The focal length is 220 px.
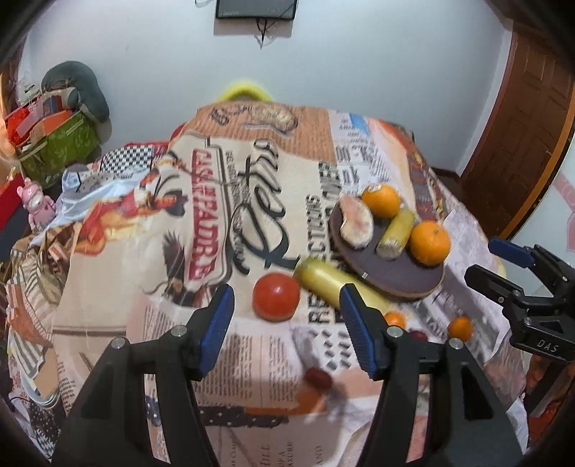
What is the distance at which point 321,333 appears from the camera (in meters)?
0.210

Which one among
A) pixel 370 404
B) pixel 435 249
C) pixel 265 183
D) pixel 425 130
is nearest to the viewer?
pixel 370 404

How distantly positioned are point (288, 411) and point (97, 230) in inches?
11.44

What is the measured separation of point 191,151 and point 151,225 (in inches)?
6.90

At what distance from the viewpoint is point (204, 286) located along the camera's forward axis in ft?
0.724

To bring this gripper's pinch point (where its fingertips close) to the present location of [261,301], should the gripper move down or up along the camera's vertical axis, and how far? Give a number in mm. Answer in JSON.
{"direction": "down", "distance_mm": 31}

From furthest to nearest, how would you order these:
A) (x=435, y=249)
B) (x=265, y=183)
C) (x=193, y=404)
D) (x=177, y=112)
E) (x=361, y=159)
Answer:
1. (x=177, y=112)
2. (x=361, y=159)
3. (x=265, y=183)
4. (x=435, y=249)
5. (x=193, y=404)

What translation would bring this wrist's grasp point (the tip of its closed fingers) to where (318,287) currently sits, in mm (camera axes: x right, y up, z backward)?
(32, -24, -98)

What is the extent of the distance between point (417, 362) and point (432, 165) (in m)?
2.212

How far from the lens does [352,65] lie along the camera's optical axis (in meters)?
1.003

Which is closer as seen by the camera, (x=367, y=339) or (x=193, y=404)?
(x=193, y=404)

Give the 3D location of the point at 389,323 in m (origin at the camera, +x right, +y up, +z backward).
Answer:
(0.105, -0.095, -0.198)

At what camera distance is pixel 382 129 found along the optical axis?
53.7cm

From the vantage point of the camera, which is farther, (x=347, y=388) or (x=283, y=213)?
(x=283, y=213)

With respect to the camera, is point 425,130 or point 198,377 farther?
point 425,130

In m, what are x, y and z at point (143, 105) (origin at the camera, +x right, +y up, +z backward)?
(-0.862, 0.753, -0.942)

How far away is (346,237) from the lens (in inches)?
10.46

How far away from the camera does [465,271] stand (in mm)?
290

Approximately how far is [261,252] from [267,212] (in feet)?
0.233

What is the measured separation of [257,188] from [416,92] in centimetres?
156.6

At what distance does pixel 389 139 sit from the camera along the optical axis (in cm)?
51.0

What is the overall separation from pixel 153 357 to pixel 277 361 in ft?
0.495

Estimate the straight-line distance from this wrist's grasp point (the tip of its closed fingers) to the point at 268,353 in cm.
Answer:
10.2

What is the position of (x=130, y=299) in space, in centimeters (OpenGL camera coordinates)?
(-17.4, -7.5, -19.0)

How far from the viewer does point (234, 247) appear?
0.252m

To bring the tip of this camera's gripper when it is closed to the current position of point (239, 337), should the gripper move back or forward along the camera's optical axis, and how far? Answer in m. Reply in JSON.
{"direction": "forward", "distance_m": 0.063}

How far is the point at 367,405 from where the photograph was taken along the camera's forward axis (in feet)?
0.495
